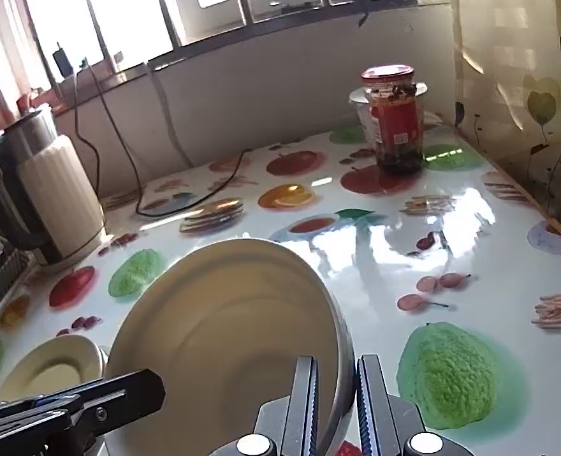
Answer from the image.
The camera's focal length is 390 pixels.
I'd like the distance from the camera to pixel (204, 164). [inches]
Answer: Maybe 28.7 inches.
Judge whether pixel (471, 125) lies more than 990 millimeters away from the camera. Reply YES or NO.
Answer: NO
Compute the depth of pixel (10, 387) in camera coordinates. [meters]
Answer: It's 0.309 meters away.
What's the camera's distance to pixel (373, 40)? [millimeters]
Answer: Roughly 631 millimeters from the viewpoint.
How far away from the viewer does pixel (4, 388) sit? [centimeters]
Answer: Estimated at 30.6 centimeters.
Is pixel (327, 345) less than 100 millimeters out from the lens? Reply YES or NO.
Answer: NO
